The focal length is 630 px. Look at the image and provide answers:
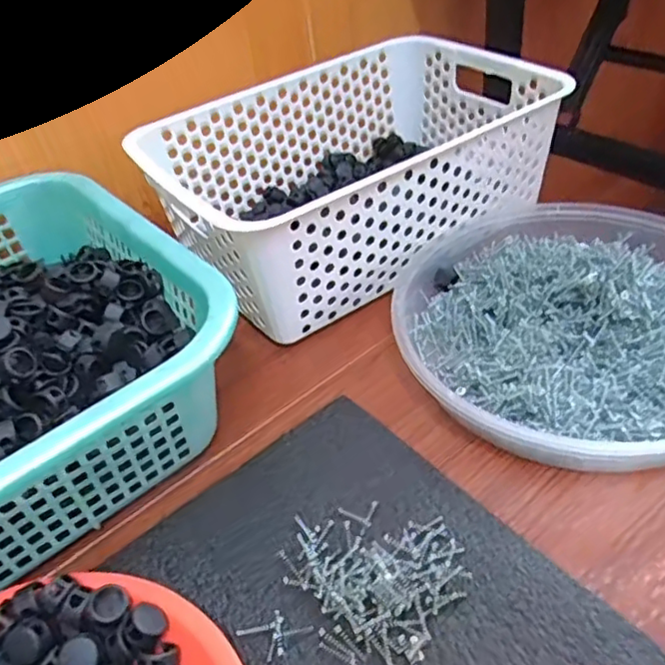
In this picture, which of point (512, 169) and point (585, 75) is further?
point (585, 75)

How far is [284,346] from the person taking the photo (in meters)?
0.458

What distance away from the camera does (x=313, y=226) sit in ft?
1.304

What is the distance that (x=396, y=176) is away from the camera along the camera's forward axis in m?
0.416

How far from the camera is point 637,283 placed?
1.328 ft

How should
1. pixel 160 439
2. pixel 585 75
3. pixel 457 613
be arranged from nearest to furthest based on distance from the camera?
pixel 457 613, pixel 160 439, pixel 585 75

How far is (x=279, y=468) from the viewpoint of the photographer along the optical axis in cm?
36.7

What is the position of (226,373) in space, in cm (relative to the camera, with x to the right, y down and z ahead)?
(-7.5, 2.9, 44.6)

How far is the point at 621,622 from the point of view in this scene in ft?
0.921

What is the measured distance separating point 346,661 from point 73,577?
0.132 metres

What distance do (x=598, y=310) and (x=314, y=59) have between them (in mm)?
400

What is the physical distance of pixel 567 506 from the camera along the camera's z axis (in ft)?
1.096

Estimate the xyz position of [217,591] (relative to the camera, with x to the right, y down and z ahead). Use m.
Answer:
(-0.058, 0.130, 0.317)

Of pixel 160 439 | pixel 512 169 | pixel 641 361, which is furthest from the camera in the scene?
pixel 512 169

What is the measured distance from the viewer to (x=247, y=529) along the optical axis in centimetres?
34.2

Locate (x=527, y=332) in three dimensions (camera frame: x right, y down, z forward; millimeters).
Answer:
(124, 0, 403)

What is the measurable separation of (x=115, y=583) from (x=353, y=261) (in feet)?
0.815

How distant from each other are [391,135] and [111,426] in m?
0.430

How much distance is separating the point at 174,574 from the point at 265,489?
0.212 feet

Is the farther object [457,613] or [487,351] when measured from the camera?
[487,351]

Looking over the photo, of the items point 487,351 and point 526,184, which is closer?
point 487,351

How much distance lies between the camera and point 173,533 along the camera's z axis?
0.346 metres

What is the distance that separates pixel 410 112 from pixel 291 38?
138 millimetres
